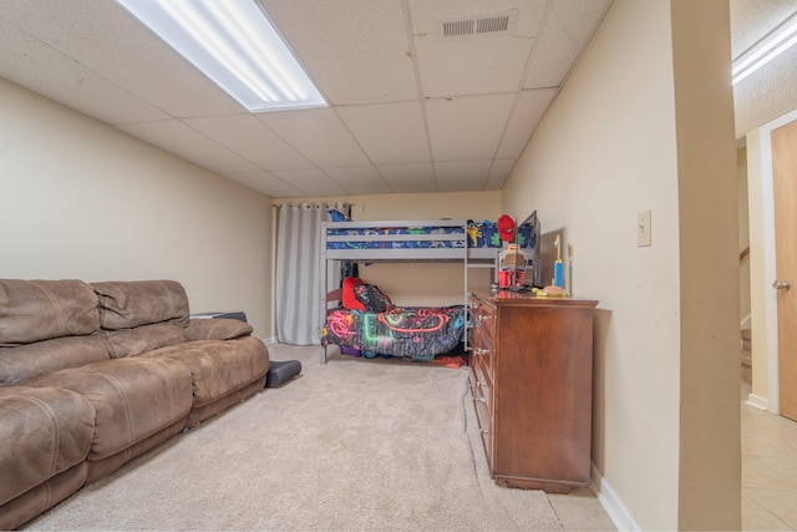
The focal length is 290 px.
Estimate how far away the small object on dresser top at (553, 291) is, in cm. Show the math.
Edge pixels: (531, 291), (567, 291)
True span: about 17.8 cm
Span in pixels = 567 - 531 = 36 px
Depth = focal length * true span / span in pixels = 290 * 17.8 / 36 = 143.4 cm
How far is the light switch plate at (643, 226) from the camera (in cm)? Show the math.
Edge pixels: (644, 211), (644, 247)
True span: about 13.0 cm
Span in pixels = 247 - 211 = 36 px
Depth = focal length * true span / span in pixels = 290 * 13.0 / 36 = 104.7 cm
